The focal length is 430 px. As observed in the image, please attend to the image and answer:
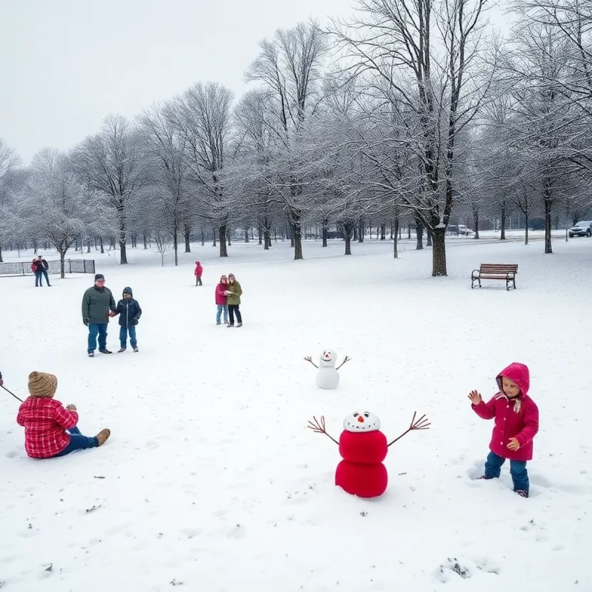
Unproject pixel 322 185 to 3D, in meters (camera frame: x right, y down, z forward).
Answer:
(1.35, -5.65, 22.23)

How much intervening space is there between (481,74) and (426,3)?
4.39 metres

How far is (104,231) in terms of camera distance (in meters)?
35.2

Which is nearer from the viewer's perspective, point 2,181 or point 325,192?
point 325,192

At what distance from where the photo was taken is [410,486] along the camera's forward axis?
4.34 m

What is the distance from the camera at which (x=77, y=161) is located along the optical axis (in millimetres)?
42062

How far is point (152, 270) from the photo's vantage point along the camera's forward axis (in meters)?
32.6

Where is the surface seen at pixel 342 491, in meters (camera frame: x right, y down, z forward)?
(0.46, 1.91, 4.24)

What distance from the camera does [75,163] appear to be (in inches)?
1667

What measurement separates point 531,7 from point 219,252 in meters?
32.5

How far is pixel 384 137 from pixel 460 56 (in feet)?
15.8

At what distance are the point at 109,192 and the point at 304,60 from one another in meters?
21.3

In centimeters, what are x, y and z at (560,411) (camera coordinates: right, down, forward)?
(356, 155, 584)

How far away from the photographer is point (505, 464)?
4695 mm

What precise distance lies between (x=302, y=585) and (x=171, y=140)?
142ft

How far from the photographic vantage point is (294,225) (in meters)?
33.3

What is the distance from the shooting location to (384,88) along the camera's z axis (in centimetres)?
1922

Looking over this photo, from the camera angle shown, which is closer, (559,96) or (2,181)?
(559,96)

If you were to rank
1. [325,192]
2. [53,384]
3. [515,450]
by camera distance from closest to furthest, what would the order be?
[515,450] → [53,384] → [325,192]

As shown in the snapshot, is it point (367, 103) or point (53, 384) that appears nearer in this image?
point (53, 384)

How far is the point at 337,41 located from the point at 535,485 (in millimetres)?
19273

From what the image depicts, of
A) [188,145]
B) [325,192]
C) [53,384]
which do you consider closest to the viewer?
[53,384]

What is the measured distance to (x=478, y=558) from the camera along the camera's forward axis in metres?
3.33
